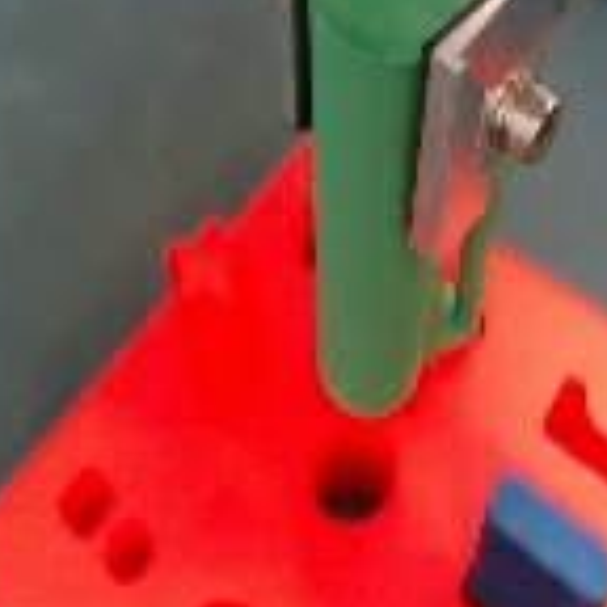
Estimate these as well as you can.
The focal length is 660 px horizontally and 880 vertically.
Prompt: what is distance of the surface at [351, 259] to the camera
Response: 154 mm.

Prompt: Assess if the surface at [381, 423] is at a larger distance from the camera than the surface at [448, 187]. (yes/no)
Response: Yes.

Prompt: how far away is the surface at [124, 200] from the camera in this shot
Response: 348 mm.

